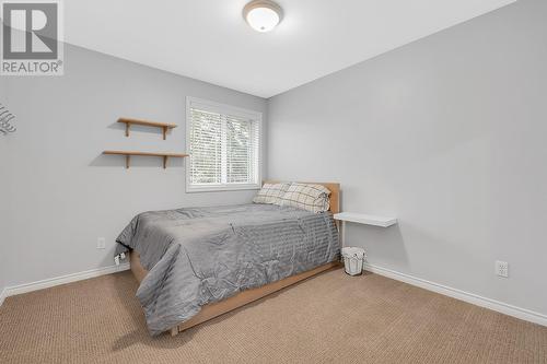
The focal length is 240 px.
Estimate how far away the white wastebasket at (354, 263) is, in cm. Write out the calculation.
Endpoints: (353, 246), (353, 276)
Physical size ~ 32.2 cm
Size in pixels = 276 - 246 = 30 px
Depth = focal length * physical size / size in pixels = 240 * 32.2 / 30 = 257.6 cm
